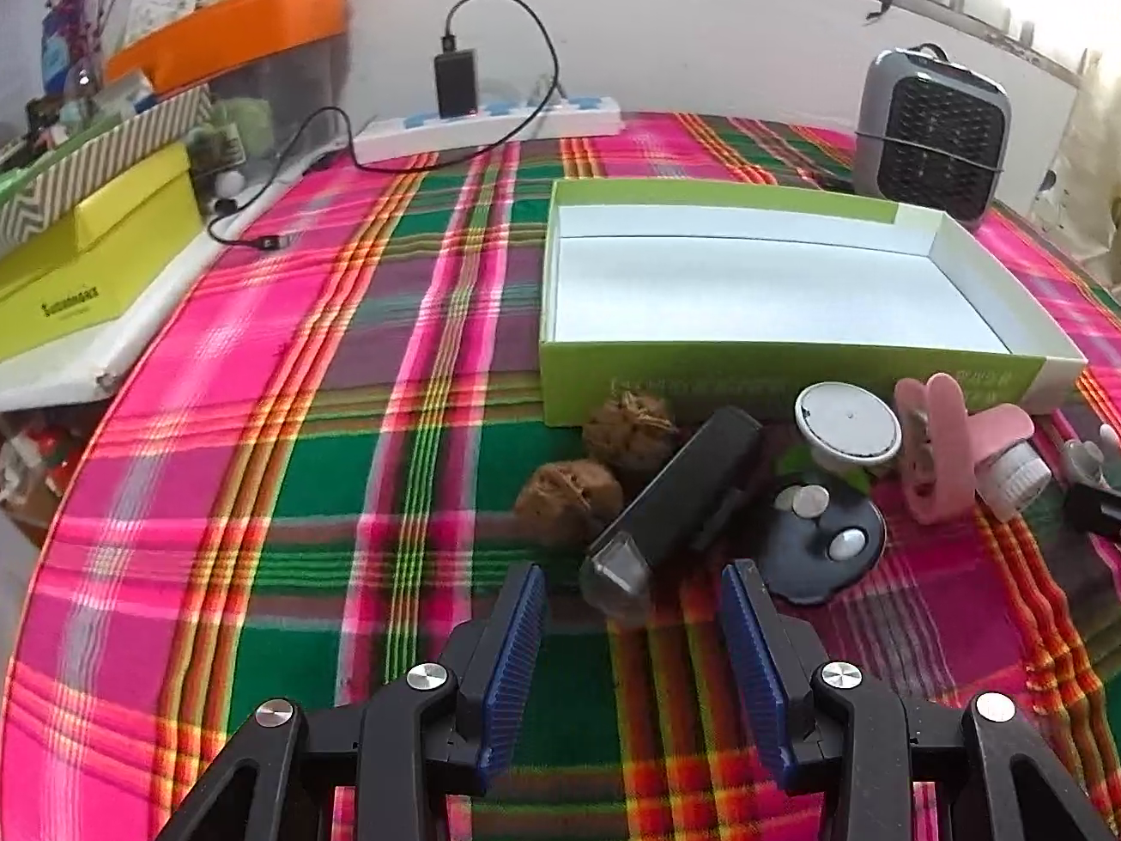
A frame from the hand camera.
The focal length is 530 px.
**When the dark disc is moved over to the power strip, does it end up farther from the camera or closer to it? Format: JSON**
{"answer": "farther"}

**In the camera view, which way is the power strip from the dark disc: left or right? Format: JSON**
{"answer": "left"}

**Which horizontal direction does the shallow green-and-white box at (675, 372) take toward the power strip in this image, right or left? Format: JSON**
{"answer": "left"}

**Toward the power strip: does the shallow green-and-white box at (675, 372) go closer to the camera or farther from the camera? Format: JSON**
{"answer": "farther"}

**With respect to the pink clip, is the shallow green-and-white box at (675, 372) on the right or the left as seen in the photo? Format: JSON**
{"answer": "left"}

